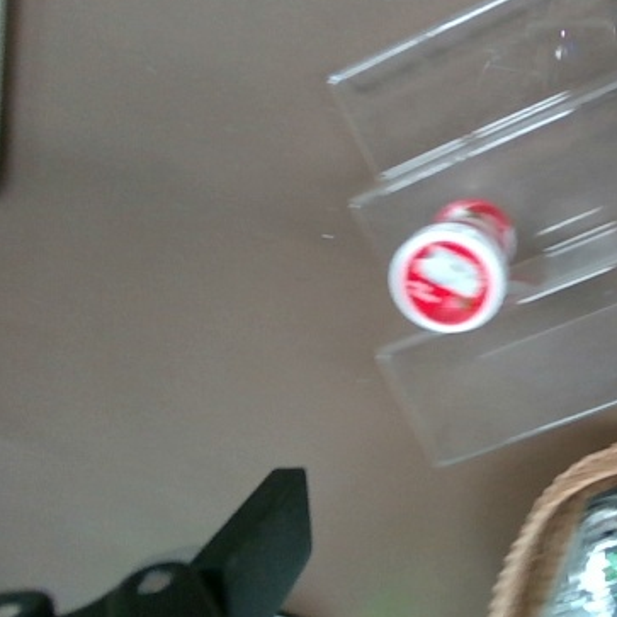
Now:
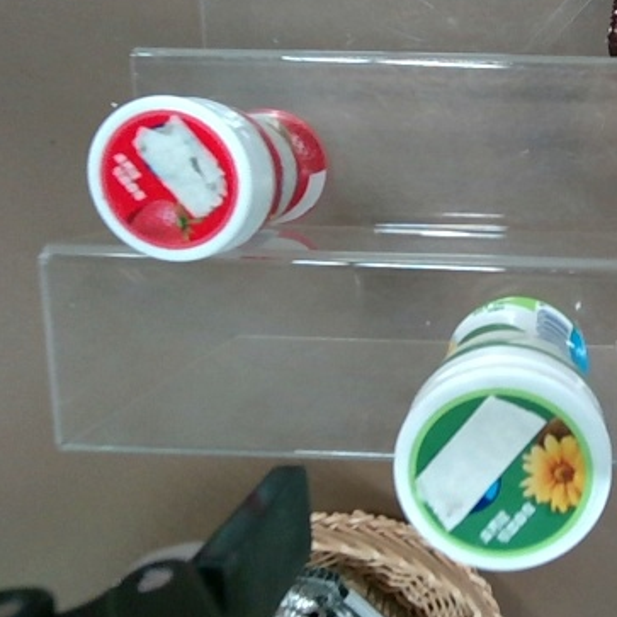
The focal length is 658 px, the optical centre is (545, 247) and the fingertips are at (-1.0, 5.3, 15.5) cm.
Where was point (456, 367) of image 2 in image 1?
out of view
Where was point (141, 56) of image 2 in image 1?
[361, 206]
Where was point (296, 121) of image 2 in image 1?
[476, 203]
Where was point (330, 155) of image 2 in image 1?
[508, 214]
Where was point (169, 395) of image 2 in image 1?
[489, 409]
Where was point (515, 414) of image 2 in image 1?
out of view
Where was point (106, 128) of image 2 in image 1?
[396, 268]
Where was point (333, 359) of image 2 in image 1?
[583, 347]
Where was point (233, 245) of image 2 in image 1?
[499, 304]
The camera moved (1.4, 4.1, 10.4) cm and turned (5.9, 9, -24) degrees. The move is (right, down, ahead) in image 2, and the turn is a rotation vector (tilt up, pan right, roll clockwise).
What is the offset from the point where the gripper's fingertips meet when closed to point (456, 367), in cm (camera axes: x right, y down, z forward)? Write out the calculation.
Match in image 1: out of view, so can't triangulate
Estimated depth ≈ 16.9 cm
Right of the camera = (x − centre x) × depth / focal length = (456 − 545) × 16.9 / 658 = -2.3 cm
Down from the camera = (y − centre y) × depth / focal length = (367 − 247) × 16.9 / 658 = 3.1 cm
Offset = (right, down, depth) − fingertips = (-2.3, 3.1, 16.9) − (-1.0, 5.3, 15.5) = (-1.3, -2.2, 1.4) cm
Between the fingers? no
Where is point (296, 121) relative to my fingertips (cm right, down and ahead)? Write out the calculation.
Match in image 1: (476, 203)
Lens distortion: small
Corrected for the turn = (476, 203) rotated by (-5.9, -9, 24) degrees = (383, 222)
Disparity in y = 222 − 121 = 101 px
Pixels from centre = 222 − 247 = -25 px
Depth = (focal length × move down − pixels from centre × move ahead) / disparity = (658 × 4.1 − (-25) × 10.4) / 101 = (2697.8 − (-260)) / 101 = 2957.8 / 101 = 29.3 cm
Right of the camera = (x − centre x) × depth / focal length = (296 − 545) × 29.3 / 658 = -11.1 cm
Down from the camera = (y − centre y) × depth / focal length = (121 − 247) × 29.3 / 658 = -5.6 cm
Offset = (right, down, depth) − fingertips = (-11.1, -5.6, 29.3) − (-1.0, 5.3, 15.5) = (-10.1, -10.9, 13.8) cm
Between the fingers? no
